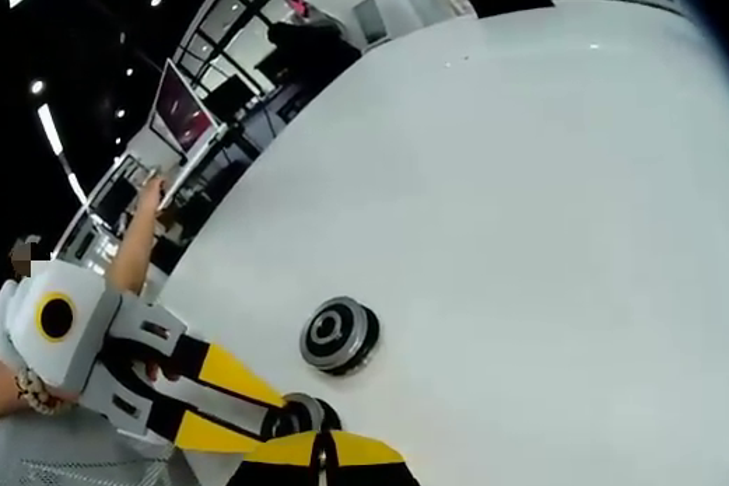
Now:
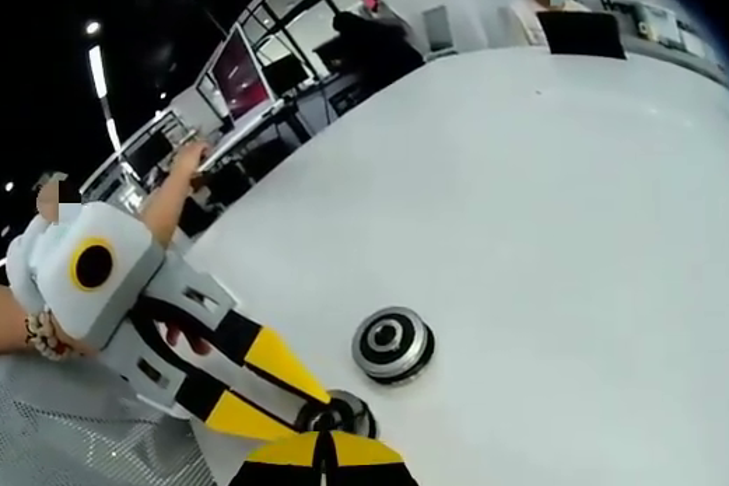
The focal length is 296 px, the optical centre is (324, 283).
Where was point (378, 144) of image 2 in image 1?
[318, 146]
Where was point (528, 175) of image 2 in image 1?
[459, 139]
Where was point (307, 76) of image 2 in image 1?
[253, 94]
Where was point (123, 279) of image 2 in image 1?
[86, 325]
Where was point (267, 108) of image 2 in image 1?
[212, 135]
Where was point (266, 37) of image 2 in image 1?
[207, 63]
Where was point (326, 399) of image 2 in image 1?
[281, 403]
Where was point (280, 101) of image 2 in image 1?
[223, 125]
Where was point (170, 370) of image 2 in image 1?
[140, 401]
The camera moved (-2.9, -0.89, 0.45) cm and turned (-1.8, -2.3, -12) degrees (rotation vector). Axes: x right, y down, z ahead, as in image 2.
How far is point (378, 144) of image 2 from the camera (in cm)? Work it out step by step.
Same point in image 1: (318, 146)
Lens distortion: too large to triangulate
Estimated depth ~ 39.8 cm
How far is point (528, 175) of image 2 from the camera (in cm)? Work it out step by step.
Same point in image 1: (459, 139)
Lens distortion: too large to triangulate
Estimated depth ~ 19.8 cm
